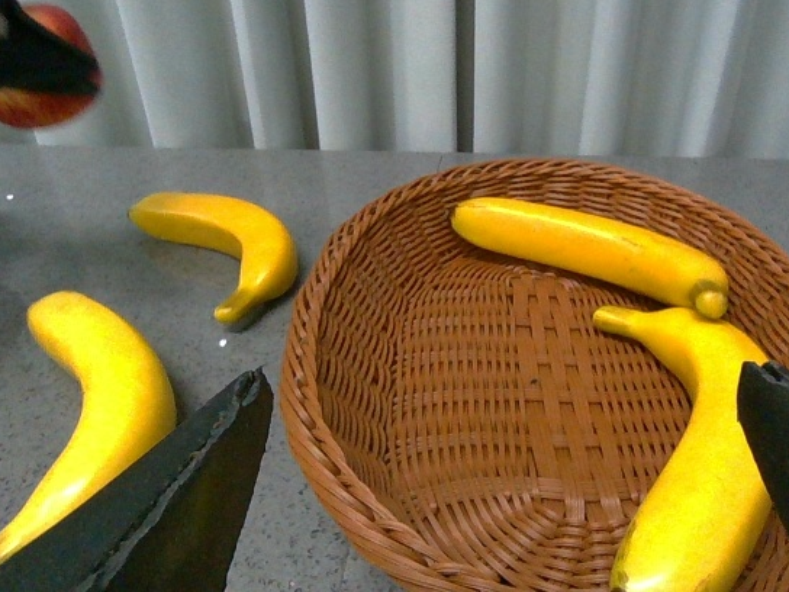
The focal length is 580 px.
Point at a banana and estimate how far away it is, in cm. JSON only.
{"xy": [657, 266], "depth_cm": 34.6}
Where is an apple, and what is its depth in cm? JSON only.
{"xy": [15, 106], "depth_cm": 33.5}
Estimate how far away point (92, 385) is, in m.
0.277
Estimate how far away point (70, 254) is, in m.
0.454
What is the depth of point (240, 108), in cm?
68.2
